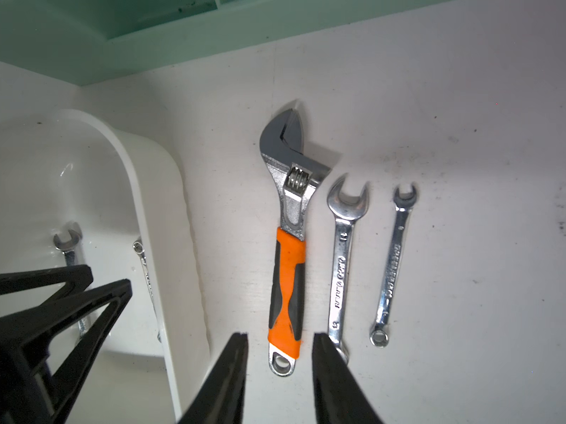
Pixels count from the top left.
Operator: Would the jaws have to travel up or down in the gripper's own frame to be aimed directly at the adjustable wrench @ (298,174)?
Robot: Up.
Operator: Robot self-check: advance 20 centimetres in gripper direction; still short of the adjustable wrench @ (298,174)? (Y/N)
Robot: N.
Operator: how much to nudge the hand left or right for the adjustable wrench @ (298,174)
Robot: 1.6 centimetres right.
